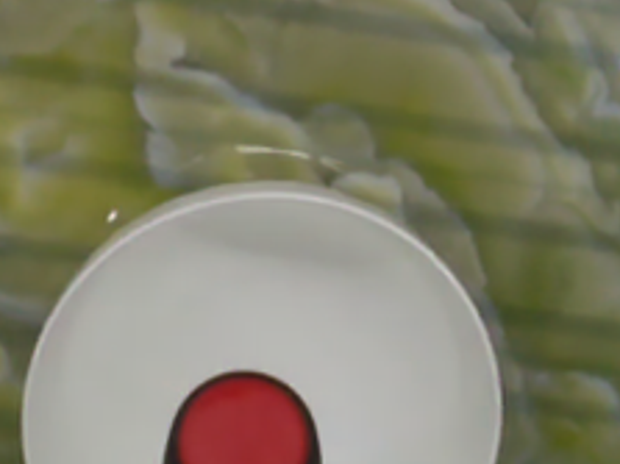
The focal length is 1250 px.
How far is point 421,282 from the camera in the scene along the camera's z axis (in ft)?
1.653

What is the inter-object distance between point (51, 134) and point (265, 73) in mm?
95

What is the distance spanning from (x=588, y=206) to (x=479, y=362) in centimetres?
10.6

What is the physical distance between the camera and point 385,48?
0.533m

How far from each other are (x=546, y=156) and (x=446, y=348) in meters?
0.099

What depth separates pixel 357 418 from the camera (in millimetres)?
545

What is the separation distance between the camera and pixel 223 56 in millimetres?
530

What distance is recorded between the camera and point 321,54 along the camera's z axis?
1.746 feet

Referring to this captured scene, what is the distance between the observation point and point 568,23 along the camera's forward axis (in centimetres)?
53.6

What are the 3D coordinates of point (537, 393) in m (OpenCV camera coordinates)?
(0.103, 0.073, 0.576)

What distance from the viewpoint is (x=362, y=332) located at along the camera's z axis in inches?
21.19

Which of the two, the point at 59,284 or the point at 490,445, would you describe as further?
the point at 59,284

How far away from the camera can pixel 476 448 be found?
0.499 m

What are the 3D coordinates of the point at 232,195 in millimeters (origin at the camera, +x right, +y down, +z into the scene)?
(-29, -13, 461)

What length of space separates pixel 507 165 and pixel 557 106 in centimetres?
3.3

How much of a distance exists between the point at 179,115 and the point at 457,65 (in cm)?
12.1

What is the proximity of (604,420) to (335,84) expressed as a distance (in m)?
0.198

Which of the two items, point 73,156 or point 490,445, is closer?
point 490,445

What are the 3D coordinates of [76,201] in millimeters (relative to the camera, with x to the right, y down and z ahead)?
(-101, -13, 540)

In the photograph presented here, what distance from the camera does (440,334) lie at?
51.3 centimetres
